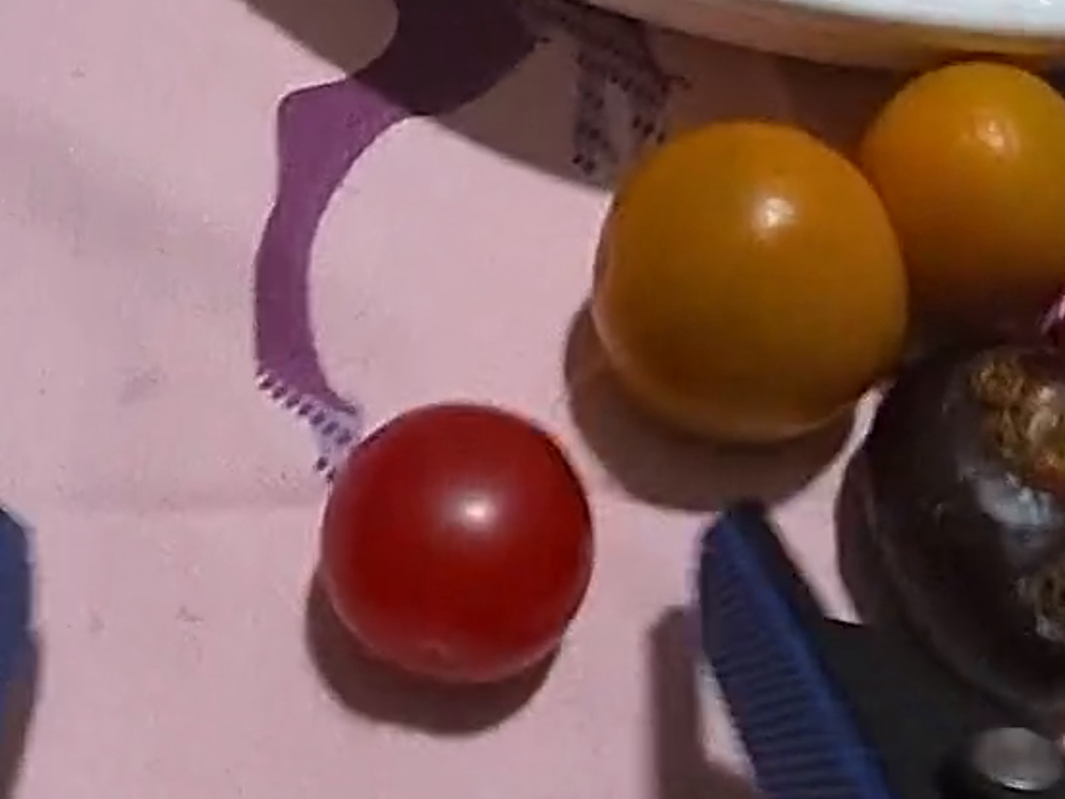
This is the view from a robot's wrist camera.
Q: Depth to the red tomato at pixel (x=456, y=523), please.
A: It's roughly 11.4 centimetres from the lens.
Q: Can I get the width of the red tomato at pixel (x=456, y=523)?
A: Around 2.8 centimetres across.
